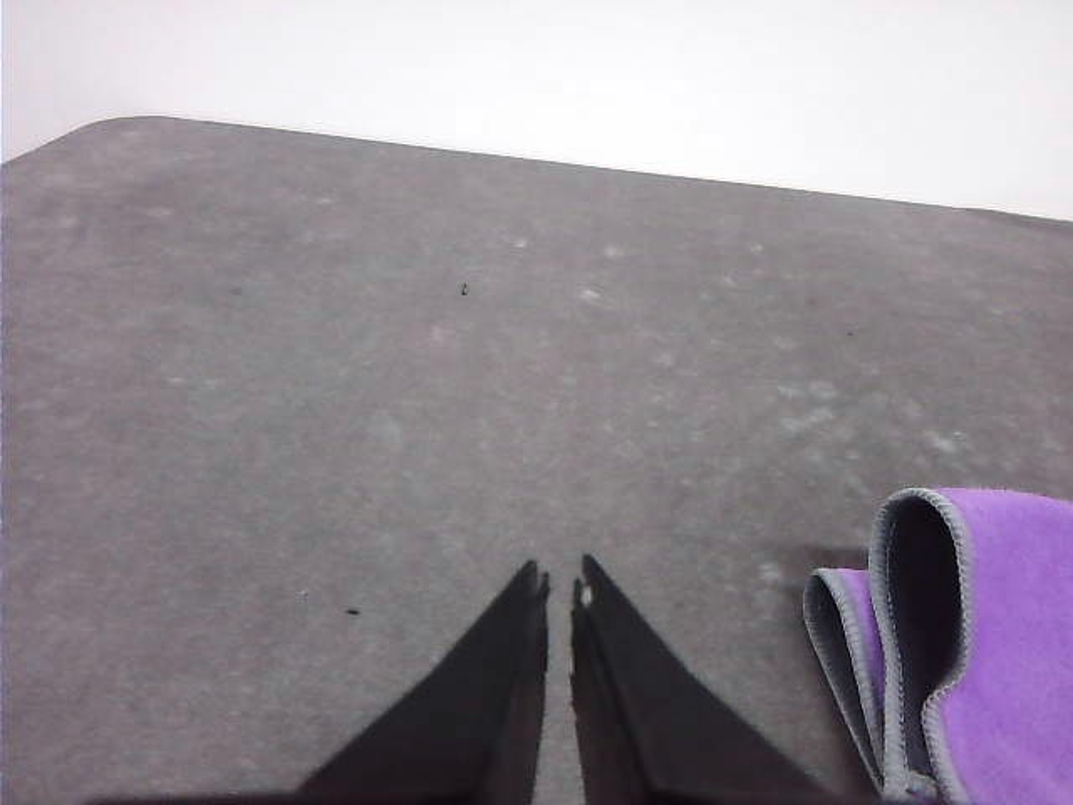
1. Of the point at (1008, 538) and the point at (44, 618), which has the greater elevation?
It's the point at (1008, 538).
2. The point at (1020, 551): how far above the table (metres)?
It's 0.051 m up.
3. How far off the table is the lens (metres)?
The camera is at 0.207 m.
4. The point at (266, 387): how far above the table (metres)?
Its height is 0.000 m.
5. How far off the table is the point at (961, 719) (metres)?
Its height is 0.018 m.
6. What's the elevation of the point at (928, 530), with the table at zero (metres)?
It's 0.046 m up.
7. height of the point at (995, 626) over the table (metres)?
Its height is 0.034 m.
